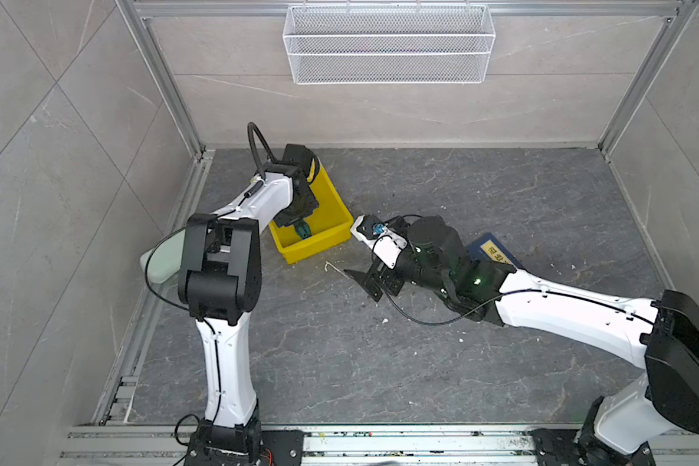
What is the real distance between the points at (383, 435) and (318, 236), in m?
0.41
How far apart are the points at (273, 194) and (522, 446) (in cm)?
61.9
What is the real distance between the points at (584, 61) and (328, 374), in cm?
93.5
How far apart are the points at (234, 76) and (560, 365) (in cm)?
99.7
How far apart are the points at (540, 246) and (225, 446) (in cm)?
76.4
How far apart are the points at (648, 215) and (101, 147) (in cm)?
128.7
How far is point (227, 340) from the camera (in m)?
0.59
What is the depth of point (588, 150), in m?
1.25
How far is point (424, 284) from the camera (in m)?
0.66
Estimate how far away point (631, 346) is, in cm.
45.7
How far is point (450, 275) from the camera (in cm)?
60.3
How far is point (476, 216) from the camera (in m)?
1.08
